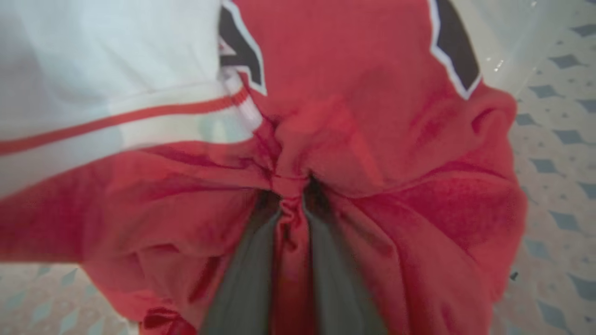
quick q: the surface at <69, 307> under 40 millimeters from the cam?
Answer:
no
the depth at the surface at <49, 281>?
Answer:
105 millimeters
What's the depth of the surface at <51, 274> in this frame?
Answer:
107 millimeters
